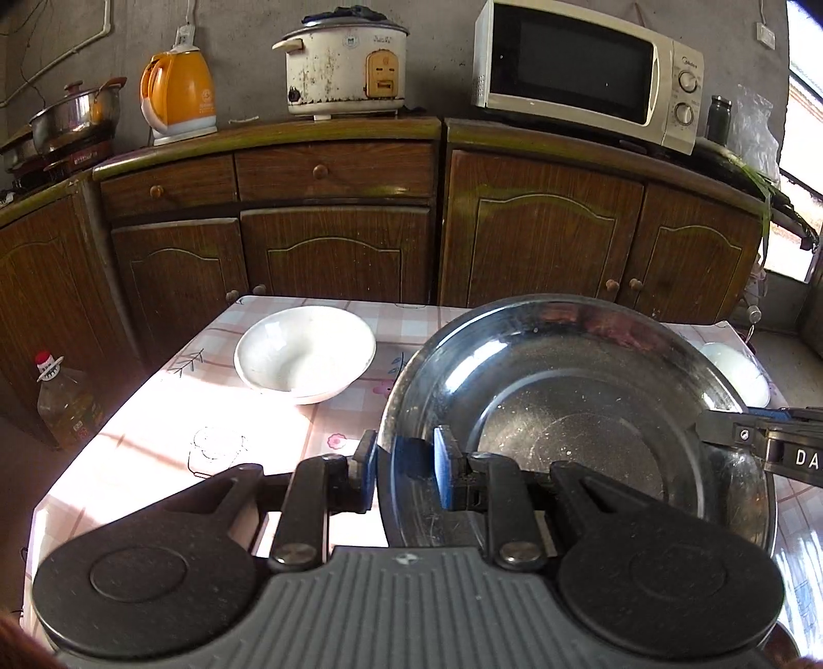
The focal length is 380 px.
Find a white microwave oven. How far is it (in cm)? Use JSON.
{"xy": [550, 59], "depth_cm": 51.8}
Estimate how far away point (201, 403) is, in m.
0.389
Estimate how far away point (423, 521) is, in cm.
13.3
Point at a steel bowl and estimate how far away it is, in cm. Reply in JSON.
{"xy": [535, 380], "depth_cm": 20.4}
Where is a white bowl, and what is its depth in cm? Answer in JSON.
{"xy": [301, 354], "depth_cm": 45.0}
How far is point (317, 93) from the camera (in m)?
0.641
